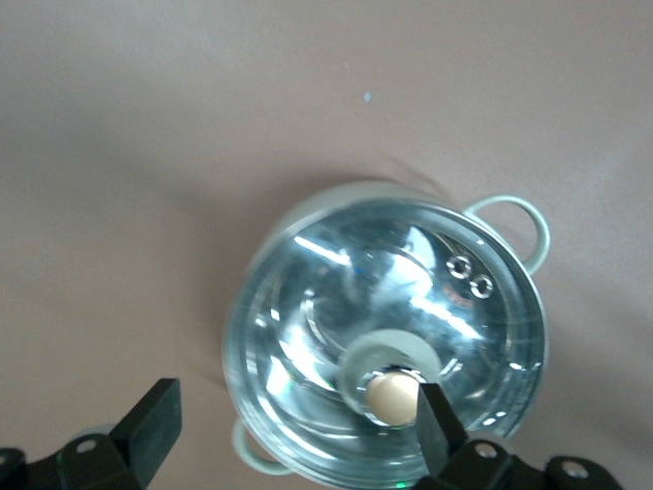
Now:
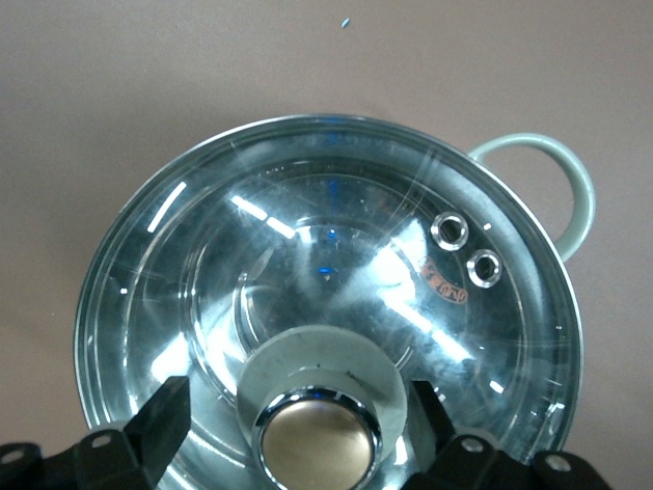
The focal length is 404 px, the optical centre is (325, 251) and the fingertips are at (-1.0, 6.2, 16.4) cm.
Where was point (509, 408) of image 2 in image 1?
[503, 368]
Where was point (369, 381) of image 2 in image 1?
[419, 359]
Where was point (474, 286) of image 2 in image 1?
[477, 297]
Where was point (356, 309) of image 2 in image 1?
[392, 308]
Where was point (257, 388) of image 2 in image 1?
[354, 369]
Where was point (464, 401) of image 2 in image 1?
[477, 369]
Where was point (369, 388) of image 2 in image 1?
[419, 363]
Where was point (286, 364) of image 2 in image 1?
[370, 354]
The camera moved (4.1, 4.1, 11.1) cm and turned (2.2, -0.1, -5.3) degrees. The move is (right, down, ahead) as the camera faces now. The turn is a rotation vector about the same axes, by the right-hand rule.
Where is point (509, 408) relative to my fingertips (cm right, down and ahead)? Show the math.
In image 1: (503, 368)
Lens distortion: small, but there's too little parallax to triangulate reliably
Depth ≈ 20.4 cm
Right of the camera = (x - centre x) * depth / focal length = (509 - 325) * 20.4 / 404 = 9.3 cm
Down from the camera = (y - centre y) * depth / focal length = (408 - 251) * 20.4 / 404 = 7.9 cm
From the fingertips = (right, down, depth) - fingertips = (9.3, 7.9, 20.4) - (-1.0, 6.2, 16.4) = (10.3, 1.7, 4.0) cm
If I closed now, would that point be between the fingertips? no
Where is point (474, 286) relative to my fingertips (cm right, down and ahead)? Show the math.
In image 1: (477, 297)
Lens distortion: small
Corrected for the turn = (477, 297) rotated by (-2.2, 0.1, 5.3) degrees = (473, 327)
Disparity in y = 327 - 286 = 41 px
Pixels from centre = 327 - 251 = 76 px
Depth = (focal length * move down - pixels from centre * move ahead) / disparity = (404 * 4.1 - 76 * 11.1) / 41 = (1656.4 - 843.6) / 41 = 812.8 / 41 = 19.8 cm
Right of the camera = (x - centre x) * depth / focal length = (474 - 325) * 19.8 / 404 = 7.3 cm
Down from the camera = (y - centre y) * depth / focal length = (286 - 251) * 19.8 / 404 = 1.7 cm
From the fingertips = (right, down, depth) - fingertips = (7.3, 1.7, 19.8) - (-1.0, 6.2, 16.4) = (8.3, -4.5, 3.4) cm
If I closed now, would that point be between the fingertips? no
